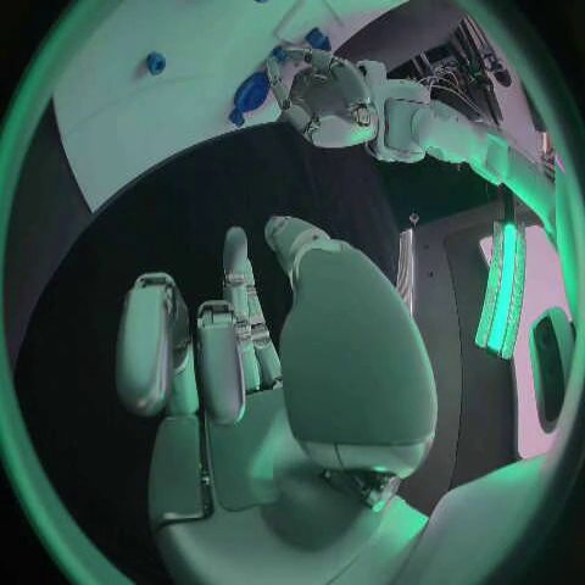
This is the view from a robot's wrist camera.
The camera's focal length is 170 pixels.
Question: Guess how far the spot at pixel (213, 145) is from the lens.
Answer: 0.213 m

Question: Which of the spot at pixel (250, 118) and the spot at pixel (413, 218) is at the front, depth-wise?
Answer: the spot at pixel (250, 118)

Question: From where the camera stands, is the spot at pixel (201, 126) or the spot at pixel (263, 128) closer?
Answer: the spot at pixel (201, 126)

Question: What is the distance between the camera and the spot at pixel (178, 140)?
Answer: 0.154 m

Question: Check: the spot at pixel (202, 122) nearer than 0.3 m to camera? Yes or no?
Answer: yes

Question: How distant is the spot at pixel (413, 218) from the spot at pixel (213, 145)?
Answer: 3.156 m

Question: Measure the spot at pixel (201, 126) to the spot at pixel (250, 118), straight line.
Answer: 0.115 m

